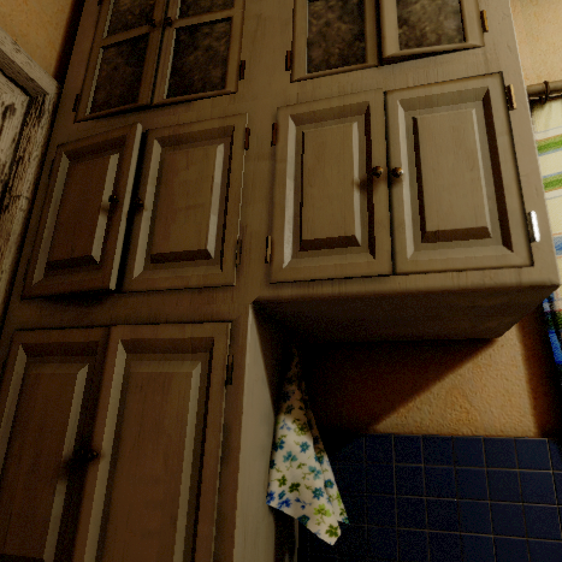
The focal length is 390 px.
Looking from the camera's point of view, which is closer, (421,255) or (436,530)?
(421,255)

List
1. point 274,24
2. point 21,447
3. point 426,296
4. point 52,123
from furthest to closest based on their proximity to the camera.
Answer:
point 52,123, point 274,24, point 21,447, point 426,296

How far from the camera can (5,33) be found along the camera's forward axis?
3.82ft

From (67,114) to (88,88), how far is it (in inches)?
4.1

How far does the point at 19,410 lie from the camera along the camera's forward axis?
93 centimetres

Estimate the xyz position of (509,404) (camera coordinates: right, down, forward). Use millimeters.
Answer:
(669, 364, 1063)

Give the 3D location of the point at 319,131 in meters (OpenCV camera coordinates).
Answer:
(0.10, -0.36, 0.95)

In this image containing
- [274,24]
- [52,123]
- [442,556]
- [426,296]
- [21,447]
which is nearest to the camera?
[426,296]

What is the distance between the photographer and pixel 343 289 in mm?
806

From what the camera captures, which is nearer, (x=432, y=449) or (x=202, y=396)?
(x=202, y=396)

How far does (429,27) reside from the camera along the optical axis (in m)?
0.97

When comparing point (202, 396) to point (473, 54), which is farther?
point (473, 54)

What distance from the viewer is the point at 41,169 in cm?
123

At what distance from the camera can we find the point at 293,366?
104cm

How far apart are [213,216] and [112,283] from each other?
29cm

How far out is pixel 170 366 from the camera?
33.5 inches

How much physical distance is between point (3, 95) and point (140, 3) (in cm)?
53

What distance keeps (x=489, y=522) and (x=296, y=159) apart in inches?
42.3

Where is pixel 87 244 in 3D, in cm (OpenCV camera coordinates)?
(-48, -9, 101)

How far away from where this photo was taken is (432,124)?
878 millimetres

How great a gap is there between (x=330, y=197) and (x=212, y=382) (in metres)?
0.48

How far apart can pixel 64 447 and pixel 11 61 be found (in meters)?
1.07

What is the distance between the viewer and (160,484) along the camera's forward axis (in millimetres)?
760
